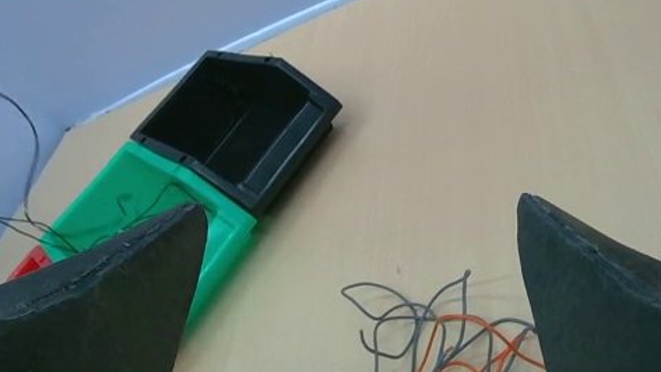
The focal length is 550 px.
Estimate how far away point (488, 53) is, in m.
0.459
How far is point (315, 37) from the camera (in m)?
0.637
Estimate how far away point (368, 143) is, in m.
0.467
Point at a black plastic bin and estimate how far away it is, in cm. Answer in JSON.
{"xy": [243, 119], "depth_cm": 59.5}
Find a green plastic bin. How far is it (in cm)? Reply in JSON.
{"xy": [141, 185], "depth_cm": 53.4}
